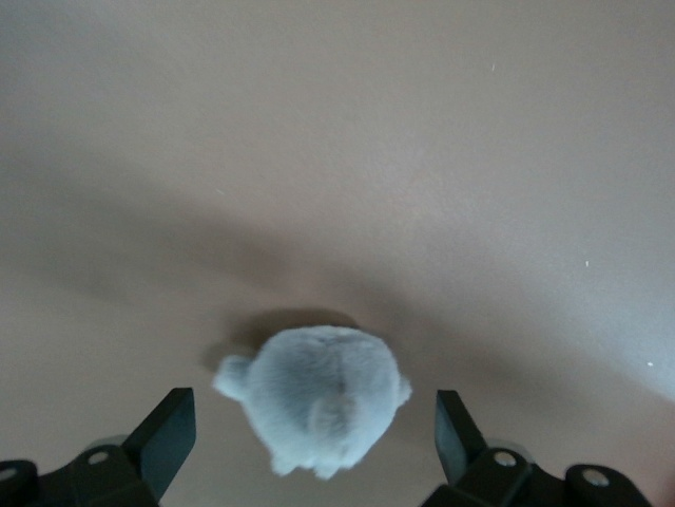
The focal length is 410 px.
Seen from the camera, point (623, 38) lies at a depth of 25.2 centimeters.
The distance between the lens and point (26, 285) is 21.9 centimeters.
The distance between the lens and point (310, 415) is 20.6 centimeters.
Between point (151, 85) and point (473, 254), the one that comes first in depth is point (151, 85).
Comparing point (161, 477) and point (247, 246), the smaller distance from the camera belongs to point (161, 477).
